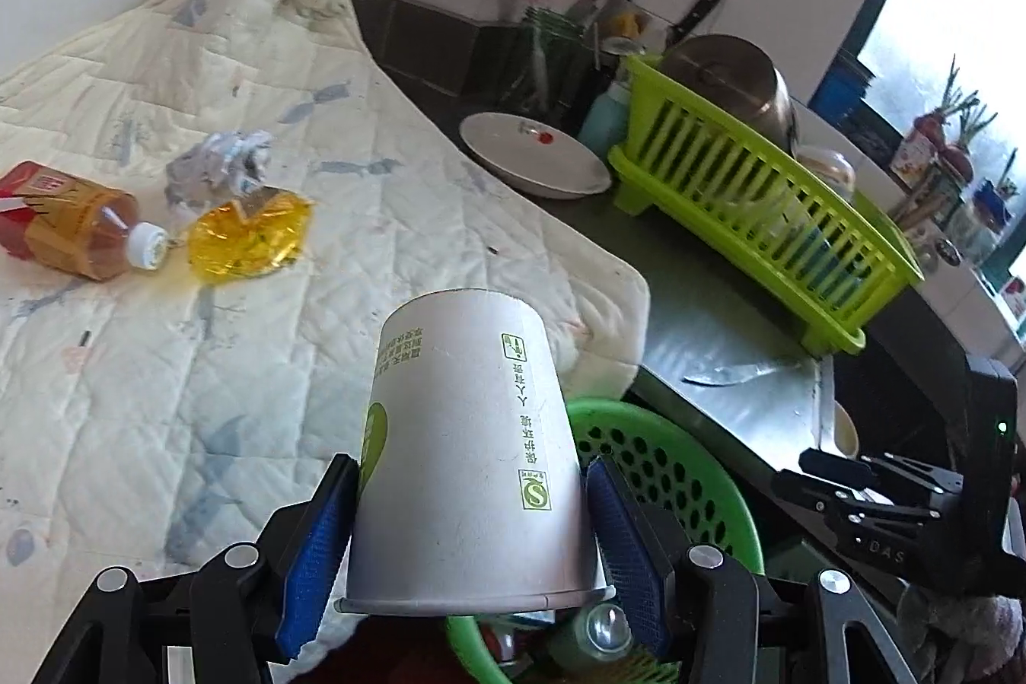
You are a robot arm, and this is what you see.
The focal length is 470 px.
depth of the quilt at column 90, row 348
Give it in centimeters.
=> 22.6 cm
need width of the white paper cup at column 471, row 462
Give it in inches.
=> 2.1 in
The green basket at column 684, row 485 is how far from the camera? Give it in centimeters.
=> 37.6 cm
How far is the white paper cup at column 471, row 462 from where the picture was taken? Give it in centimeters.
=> 10.2 cm
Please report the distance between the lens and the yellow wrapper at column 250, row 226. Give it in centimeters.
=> 28.0 cm
